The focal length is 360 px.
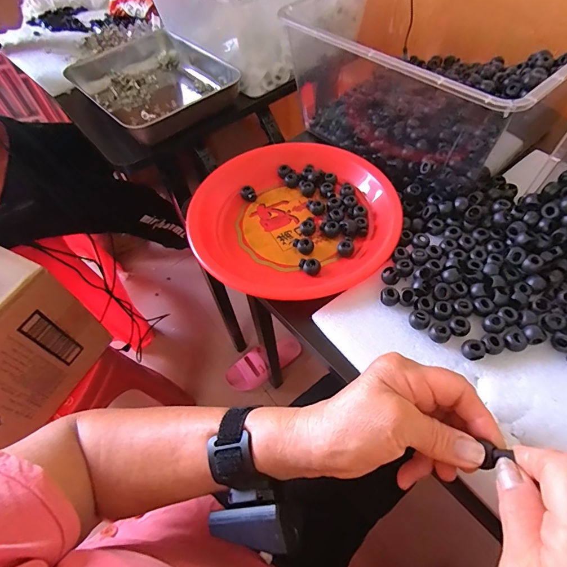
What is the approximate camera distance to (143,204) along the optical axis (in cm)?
93.5

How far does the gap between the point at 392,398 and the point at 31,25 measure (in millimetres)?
1010

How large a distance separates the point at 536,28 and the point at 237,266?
758mm

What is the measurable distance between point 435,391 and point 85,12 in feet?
3.39

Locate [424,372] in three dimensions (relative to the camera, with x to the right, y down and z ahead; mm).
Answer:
(95, 60, 244)

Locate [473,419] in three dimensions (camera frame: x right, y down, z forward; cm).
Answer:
(12.5, 8.9, 24.0)

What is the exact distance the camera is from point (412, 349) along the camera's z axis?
0.32m

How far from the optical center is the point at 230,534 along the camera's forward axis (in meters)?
0.27

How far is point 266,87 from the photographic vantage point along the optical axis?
1.910 feet

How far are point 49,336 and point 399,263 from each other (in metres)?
0.53

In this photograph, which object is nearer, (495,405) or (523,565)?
(523,565)

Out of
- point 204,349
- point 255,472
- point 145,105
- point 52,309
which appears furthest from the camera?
point 204,349

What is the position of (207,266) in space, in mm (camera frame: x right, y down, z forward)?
(-77, -17, 364)

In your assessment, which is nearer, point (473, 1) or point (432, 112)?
point (432, 112)

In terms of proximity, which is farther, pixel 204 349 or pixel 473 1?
pixel 204 349

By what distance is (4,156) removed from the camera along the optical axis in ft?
2.38

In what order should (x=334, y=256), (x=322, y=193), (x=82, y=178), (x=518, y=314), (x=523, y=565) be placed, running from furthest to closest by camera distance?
(x=82, y=178) > (x=322, y=193) > (x=334, y=256) > (x=518, y=314) > (x=523, y=565)

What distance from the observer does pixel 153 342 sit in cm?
115.9

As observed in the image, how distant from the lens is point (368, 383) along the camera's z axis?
240 millimetres

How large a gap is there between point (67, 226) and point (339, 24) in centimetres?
69.9

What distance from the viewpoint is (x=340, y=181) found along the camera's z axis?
0.45 meters

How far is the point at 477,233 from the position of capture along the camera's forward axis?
14.74 inches
